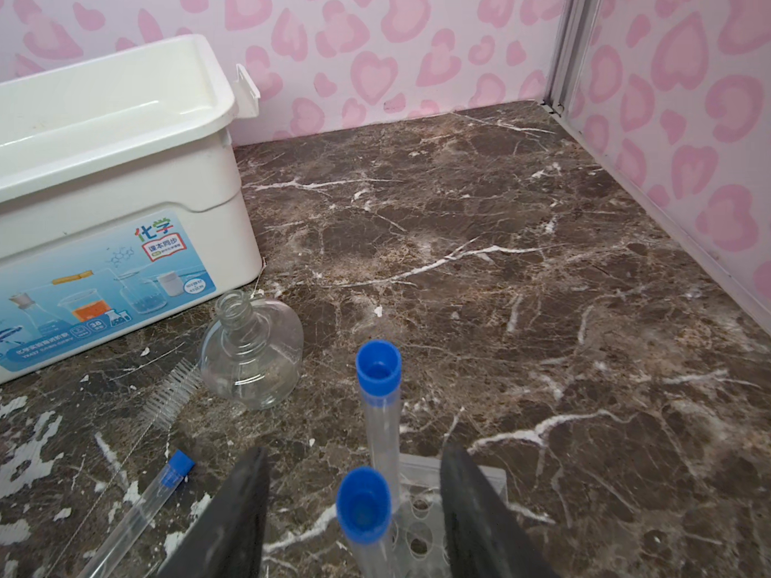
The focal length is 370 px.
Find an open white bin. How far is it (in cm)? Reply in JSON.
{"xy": [53, 195], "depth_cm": 24.5}
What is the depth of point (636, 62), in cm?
47.2
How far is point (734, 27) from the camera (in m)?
0.355
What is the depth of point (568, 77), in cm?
57.9
